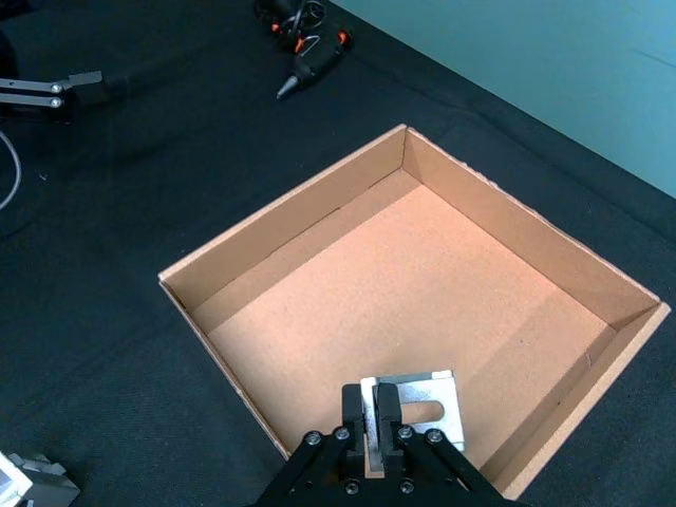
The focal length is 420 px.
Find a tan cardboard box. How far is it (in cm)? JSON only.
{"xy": [397, 264], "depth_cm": 28.5}
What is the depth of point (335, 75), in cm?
40.7
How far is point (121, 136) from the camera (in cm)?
36.3
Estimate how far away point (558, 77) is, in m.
0.61
